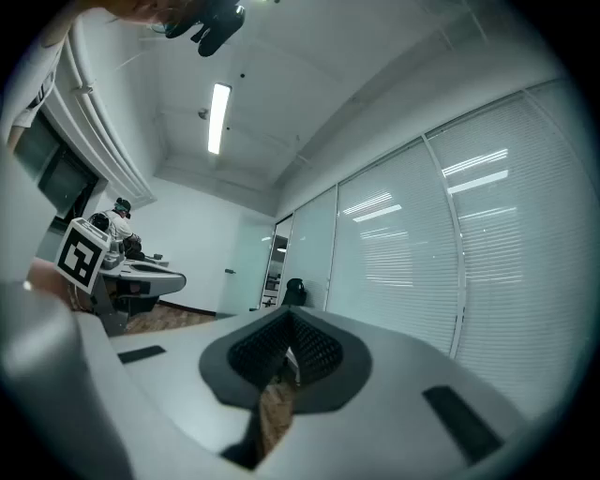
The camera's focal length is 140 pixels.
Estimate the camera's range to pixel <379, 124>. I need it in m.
Looks like 1.368 metres.
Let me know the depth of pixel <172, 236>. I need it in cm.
Somewhere near 236.6 centimetres.
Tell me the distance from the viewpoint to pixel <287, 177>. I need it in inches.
139.5 inches, roughly.
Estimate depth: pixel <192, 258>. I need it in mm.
The depth is 2513 millimetres.
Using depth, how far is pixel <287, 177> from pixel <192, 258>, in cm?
Somewhere around 294.3 centimetres.
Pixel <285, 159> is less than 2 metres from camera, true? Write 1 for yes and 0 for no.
0
